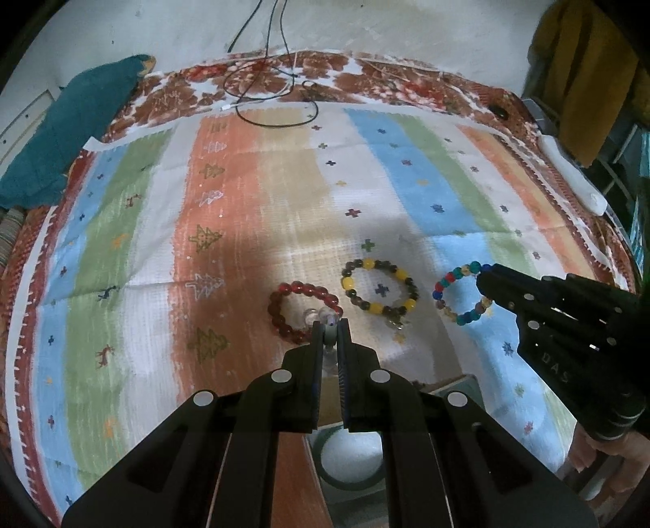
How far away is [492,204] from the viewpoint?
393 millimetres

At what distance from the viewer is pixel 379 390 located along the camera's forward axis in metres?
0.069

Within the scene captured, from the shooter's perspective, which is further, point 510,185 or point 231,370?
point 510,185

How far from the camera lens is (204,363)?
0.200 m

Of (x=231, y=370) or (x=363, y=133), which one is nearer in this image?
(x=231, y=370)

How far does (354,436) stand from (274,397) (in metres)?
0.167

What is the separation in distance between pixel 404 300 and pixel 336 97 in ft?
1.798

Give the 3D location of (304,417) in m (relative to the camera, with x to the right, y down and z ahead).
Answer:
(-0.007, 0.042, 0.061)

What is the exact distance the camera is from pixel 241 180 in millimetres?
331

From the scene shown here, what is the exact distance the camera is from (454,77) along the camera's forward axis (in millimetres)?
701

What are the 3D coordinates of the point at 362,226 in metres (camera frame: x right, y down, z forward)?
(0.041, -0.053, 0.310)

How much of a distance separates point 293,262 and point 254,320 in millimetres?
78

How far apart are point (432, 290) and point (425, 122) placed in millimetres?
497

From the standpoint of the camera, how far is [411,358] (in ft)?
0.771

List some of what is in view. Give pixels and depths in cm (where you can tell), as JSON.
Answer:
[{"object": "teal cloth", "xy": [70, 130]}, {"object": "green-rimmed container", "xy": [349, 451], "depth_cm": 17.8}, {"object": "dark red bead bracelet", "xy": [298, 311]}, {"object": "striped cloth", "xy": [243, 244], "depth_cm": 27.7}, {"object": "yellow-and-brown bead bracelet", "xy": [380, 290]}, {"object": "pale white-bead bracelet", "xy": [321, 314]}]

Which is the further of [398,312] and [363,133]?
[363,133]

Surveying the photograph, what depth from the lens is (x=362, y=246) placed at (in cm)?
29.2

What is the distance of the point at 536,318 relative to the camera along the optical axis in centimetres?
9.8
